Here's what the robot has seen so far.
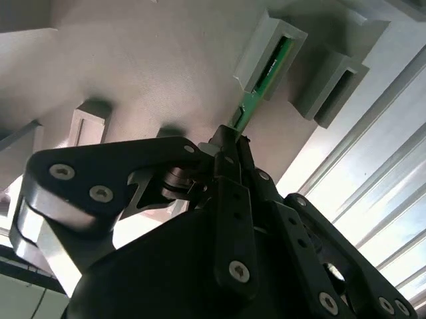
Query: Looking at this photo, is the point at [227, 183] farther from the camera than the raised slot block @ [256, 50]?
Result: nope
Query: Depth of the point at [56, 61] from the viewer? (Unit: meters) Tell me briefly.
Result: It's about 0.145 m away.
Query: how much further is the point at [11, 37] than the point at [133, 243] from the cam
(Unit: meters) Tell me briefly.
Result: Close to 0.070 m.
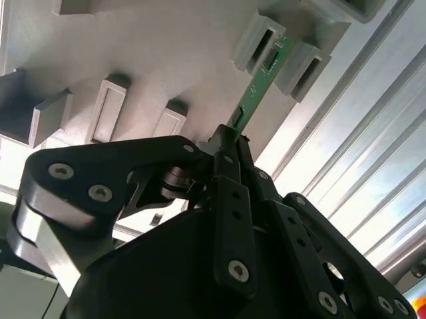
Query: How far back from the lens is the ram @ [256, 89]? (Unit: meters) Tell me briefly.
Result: Roughly 0.158 m.
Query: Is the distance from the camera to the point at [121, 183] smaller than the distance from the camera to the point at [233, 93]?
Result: yep
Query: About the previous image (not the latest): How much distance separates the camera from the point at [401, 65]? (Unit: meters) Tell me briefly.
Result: Close to 0.153 m.
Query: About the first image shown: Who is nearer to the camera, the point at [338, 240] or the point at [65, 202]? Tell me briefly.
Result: The point at [65, 202] is closest.
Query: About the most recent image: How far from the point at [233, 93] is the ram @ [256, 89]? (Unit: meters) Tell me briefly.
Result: Estimated: 0.045 m.
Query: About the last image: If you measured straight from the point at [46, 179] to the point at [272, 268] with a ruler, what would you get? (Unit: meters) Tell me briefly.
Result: ~0.070 m
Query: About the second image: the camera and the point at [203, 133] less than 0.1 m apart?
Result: nope
